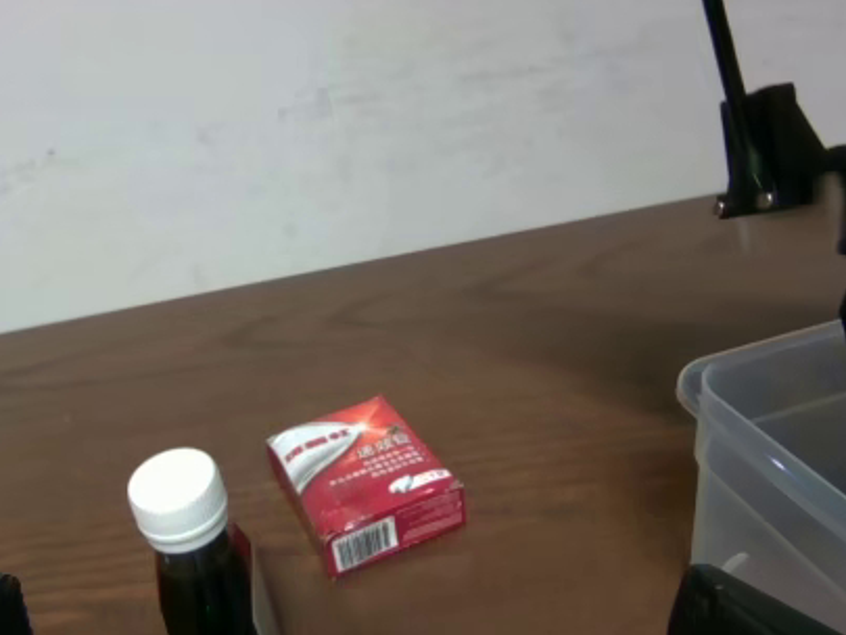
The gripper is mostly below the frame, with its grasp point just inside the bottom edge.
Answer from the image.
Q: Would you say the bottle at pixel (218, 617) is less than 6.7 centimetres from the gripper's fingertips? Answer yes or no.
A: No
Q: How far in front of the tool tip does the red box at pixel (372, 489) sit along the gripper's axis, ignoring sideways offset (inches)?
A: 7.4
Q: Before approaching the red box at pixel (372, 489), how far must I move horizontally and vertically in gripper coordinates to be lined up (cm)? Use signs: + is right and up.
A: (+1.9, -11.9)
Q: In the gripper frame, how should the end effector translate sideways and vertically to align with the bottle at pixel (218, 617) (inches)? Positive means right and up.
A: (-1.5, -4.2)
